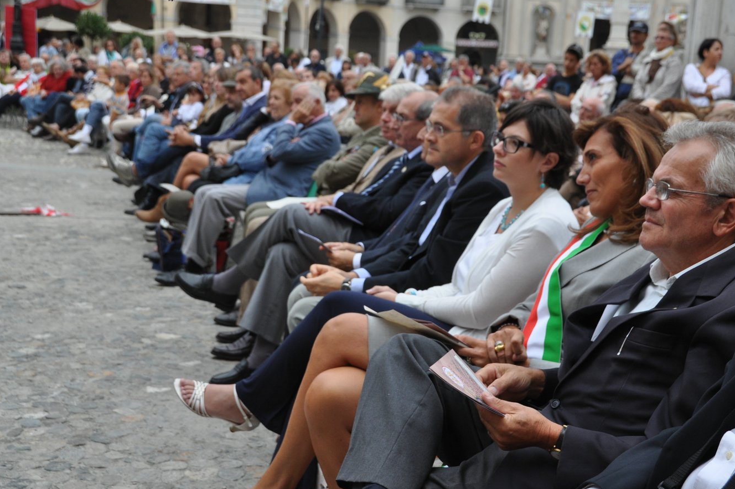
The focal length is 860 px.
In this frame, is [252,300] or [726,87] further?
[726,87]

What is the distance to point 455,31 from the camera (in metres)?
58.3

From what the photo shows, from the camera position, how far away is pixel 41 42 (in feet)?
115

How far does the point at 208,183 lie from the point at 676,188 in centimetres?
542

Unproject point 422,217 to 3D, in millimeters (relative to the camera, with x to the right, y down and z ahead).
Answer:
(282, -137, 4466)

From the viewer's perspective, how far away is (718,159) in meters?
2.23

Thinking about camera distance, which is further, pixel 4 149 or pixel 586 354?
pixel 4 149

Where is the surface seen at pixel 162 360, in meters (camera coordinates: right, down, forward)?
(-1.11, 0.63, 4.72)

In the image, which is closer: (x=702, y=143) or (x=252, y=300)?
(x=702, y=143)

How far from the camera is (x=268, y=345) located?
14.5 feet

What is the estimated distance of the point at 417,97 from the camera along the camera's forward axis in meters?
4.97

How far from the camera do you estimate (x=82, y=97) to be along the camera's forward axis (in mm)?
16004

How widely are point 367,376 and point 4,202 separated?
25.3 ft

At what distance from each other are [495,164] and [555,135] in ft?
0.86

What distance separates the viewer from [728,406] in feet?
5.91

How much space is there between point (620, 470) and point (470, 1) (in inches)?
2269

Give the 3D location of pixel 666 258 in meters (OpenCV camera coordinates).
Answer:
(0.81, 0.04, 2.32)

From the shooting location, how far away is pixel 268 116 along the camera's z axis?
779 cm

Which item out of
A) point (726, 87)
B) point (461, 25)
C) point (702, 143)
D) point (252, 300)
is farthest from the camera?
point (461, 25)

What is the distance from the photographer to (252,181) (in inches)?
266

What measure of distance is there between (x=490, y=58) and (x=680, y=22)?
42.6 meters

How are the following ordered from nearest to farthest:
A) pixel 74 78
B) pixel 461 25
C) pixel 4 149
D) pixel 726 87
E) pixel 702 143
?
pixel 702 143 → pixel 726 87 → pixel 4 149 → pixel 74 78 → pixel 461 25

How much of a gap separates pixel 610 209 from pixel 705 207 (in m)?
0.64
